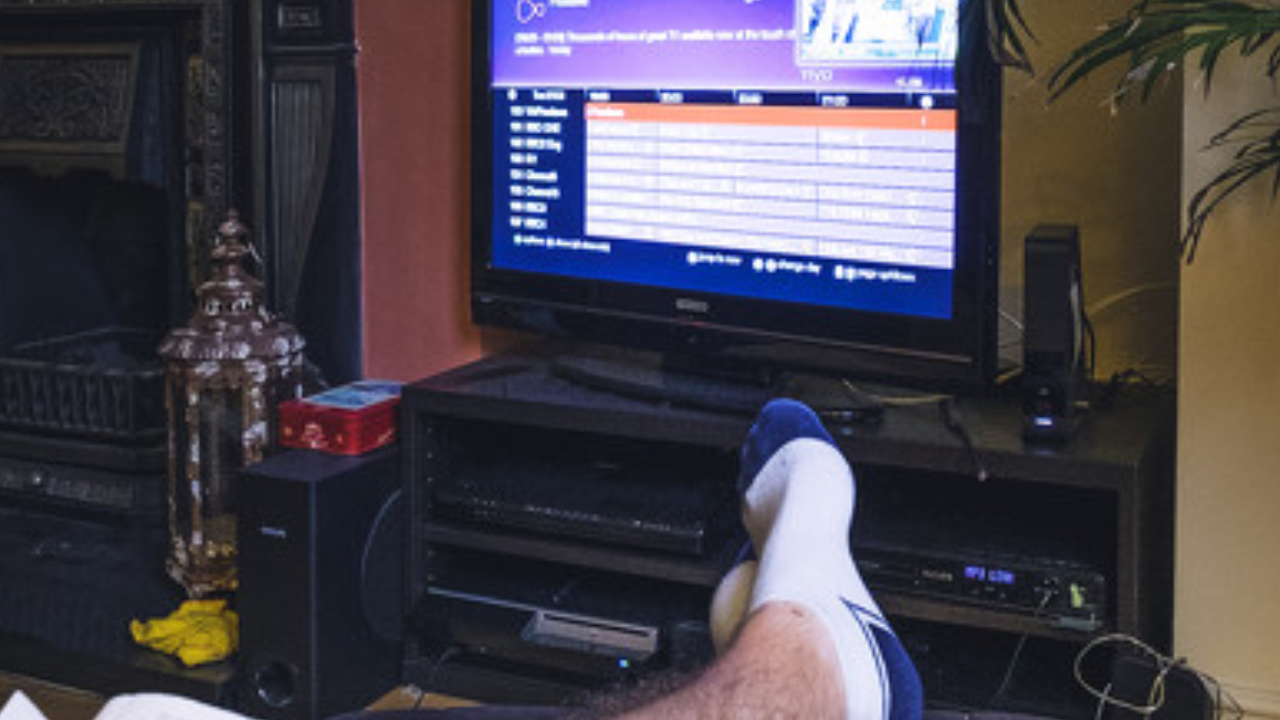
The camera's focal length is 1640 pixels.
Operator: How long is the black tv stand at column 661, row 522 please, in m? Round it.
Robot: I'd say 0.8 m.
Operator: How far is the cast iron fireplace at column 28, row 111 from where the picture was taken, in m? Round it.
Robot: Estimated at 2.5 m.
Operator: What is the Euclidean distance between the black tv stand at column 661, row 522 and the cast iron fireplace at column 28, row 111, in m? Round it.
Robot: roughly 1.3 m
